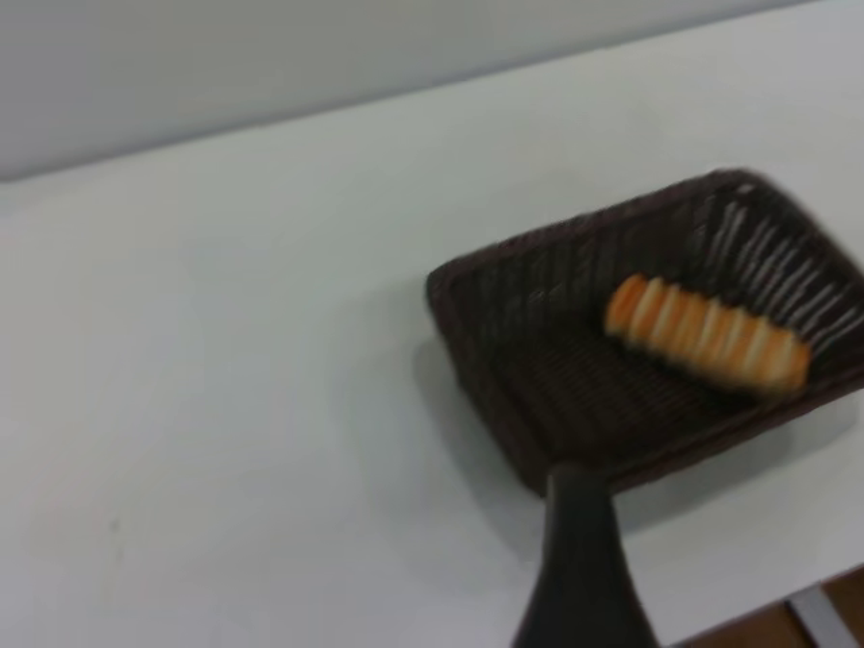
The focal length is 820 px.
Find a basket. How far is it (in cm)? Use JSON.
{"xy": [559, 392], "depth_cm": 61.4}
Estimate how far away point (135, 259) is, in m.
0.699
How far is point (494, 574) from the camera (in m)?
0.545
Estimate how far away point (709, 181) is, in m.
0.634
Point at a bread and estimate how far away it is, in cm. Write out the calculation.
Position in the image: (726, 344)
Endpoints: (609, 302), (806, 373)
Span in the image = sqrt((806 - 609)^2 + (373 - 302)^2) = 209 px
Real span: about 14.3 cm
Depth = focal length * real span / span in the image = 820 * 14.3 / 209 = 56.1 cm
